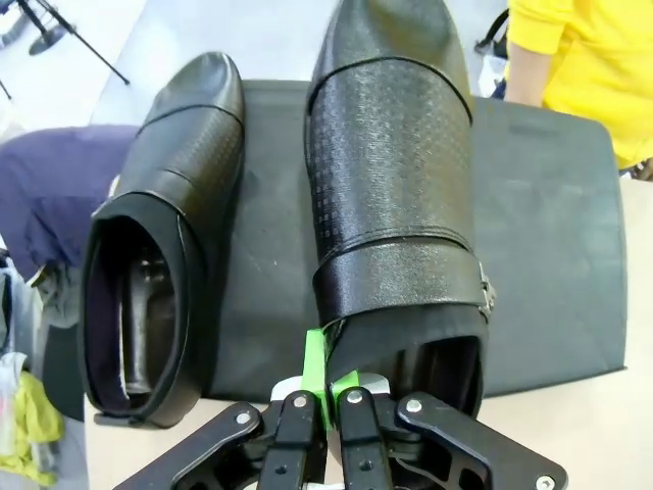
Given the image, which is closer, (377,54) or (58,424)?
(377,54)

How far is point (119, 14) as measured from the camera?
5.783 ft

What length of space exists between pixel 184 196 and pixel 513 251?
0.793 ft

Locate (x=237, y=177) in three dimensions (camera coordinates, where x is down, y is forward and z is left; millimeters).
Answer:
(-55, 265, 67)

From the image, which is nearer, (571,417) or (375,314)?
(375,314)

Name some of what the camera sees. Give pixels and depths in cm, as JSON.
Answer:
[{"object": "gripped shoe", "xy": [393, 184], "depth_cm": 11.6}]

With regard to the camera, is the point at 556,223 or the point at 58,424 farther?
the point at 58,424

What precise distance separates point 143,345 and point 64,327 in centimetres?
83.2

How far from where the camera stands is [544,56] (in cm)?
41.9

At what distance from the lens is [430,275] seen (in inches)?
4.19

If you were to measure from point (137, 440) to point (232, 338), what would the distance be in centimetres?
16.7

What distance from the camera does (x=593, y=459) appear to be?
0.29 m

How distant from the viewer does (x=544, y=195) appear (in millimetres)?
279

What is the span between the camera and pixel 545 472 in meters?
0.06

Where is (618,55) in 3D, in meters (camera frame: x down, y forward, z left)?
(-0.266, 0.338, -0.396)

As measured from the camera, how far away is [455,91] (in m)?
0.13

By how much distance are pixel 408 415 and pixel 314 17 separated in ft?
6.98

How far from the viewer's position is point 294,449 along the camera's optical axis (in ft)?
0.27
